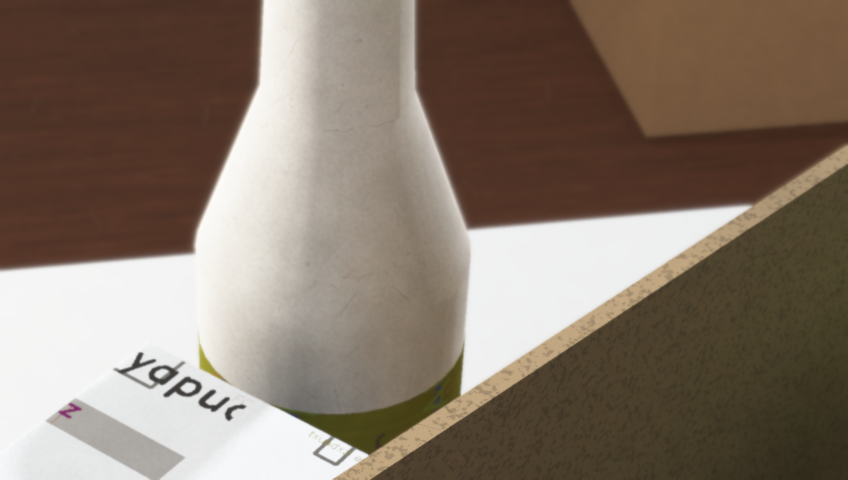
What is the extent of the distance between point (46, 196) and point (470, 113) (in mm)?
431

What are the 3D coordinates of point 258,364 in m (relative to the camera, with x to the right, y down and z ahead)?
(-0.035, 0.026, 0.389)

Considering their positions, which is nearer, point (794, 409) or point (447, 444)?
point (447, 444)

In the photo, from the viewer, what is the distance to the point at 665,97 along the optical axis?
1.80 metres

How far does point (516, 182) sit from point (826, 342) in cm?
134.4

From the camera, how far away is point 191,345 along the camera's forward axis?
0.59 metres

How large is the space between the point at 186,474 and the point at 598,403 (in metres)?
0.08

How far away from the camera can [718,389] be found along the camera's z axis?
1.256 feet

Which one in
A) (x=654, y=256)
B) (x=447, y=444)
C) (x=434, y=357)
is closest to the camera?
(x=447, y=444)

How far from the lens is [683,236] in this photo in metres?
0.65

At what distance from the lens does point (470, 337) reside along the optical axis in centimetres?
59.7

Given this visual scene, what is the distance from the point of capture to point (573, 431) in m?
0.34

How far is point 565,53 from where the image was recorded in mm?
1958

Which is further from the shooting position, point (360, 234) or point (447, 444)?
point (360, 234)

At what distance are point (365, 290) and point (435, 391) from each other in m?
0.04

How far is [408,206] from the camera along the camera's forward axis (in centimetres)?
37.7

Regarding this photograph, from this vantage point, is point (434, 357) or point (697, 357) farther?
point (434, 357)

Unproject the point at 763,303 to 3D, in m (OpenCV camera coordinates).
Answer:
(0.070, 0.013, 0.380)

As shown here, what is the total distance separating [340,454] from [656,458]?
0.07 metres

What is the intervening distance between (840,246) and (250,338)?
0.13 m

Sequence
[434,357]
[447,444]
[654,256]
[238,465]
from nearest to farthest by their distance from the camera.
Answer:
[447,444]
[238,465]
[434,357]
[654,256]

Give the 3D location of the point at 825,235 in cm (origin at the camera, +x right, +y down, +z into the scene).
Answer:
(8.4, -0.1, 38.7)

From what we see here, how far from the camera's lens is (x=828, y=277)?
1.309 feet
